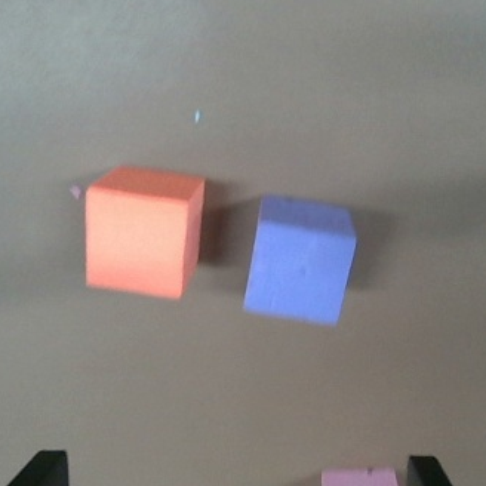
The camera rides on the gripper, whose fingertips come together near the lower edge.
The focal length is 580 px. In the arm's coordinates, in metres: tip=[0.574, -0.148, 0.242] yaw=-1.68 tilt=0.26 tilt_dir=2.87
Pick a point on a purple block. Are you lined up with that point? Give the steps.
Purple block: pixel (304, 246)
Where the gripper would land: (270, 260)
Error right in the image ~ 0.021 m
Error up in the image ~ 0.009 m
Image right, in the arm's axes = (cos(yaw), sin(yaw)) = (cos(-1.68), sin(-1.68)) = (-0.109, -0.994)
Image up, in the arm's axes = (-sin(yaw), cos(yaw)) = (0.994, -0.109)
Move = error right * image right + error up * image up = 0.021 * (-0.109, -0.994) + 0.009 * (0.994, -0.109) = (0.007, -0.022) m
Goal = tip + move = (0.574, -0.148) + (0.007, -0.022) = (0.581, -0.170) m
Length of the move = sqrt(0.007**2 + (-0.022)**2) = 0.023 m
Lined up (within 0.02 m)? 0.023 >= 0.02, so no
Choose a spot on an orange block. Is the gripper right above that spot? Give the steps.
Orange block: pixel (142, 212)
Where the gripper would land: (270, 260)
Error right in the image ~ -0.075 m
Error up in the image ~ 0.030 m
Image right, in the arm's axes = (cos(yaw), sin(yaw)) = (cos(-1.68), sin(-1.68)) = (-0.109, -0.994)
Image up, in the arm's axes = (-sin(yaw), cos(yaw)) = (0.994, -0.109)
Move = error right * image right + error up * image up = -0.075 * (-0.109, -0.994) + 0.030 * (0.994, -0.109) = (0.038, 0.071) m
Goal = tip + move = (0.574, -0.148) + (0.038, 0.071) = (0.612, -0.077) m
Length of the move = sqrt(0.038**2 + 0.071**2) = 0.081 m
Lined up (within 0.02 m)? 0.081 >= 0.02, so no
